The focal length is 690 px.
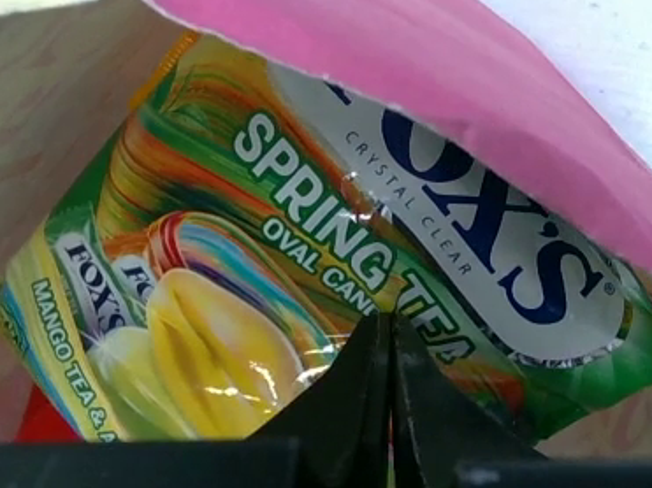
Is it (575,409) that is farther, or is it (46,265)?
(46,265)

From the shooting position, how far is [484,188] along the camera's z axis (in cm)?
13.5

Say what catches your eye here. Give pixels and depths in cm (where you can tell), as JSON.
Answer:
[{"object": "green snack packet", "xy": [415, 243], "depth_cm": 13.8}, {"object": "pink bag wall", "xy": [519, 85]}]

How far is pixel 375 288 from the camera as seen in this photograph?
0.468 ft

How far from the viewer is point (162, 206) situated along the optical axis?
157mm

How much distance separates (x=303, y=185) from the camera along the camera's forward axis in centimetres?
14.3

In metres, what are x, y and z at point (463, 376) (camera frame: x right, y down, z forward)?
(0.028, 0.027, 0.140)

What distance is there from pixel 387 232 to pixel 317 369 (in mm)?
34

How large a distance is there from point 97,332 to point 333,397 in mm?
86

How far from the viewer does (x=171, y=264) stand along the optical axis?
157 mm

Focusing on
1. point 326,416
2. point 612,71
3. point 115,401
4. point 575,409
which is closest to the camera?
point 326,416

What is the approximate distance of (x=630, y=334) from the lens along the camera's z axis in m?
0.131

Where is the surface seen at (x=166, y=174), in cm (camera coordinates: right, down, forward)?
(-3.5, -1.5, 15.6)

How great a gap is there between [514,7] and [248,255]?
0.716ft

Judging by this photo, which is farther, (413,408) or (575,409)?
(575,409)

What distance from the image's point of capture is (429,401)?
0.095m

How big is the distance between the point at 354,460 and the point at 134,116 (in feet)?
0.358

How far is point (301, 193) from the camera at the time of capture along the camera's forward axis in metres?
0.143
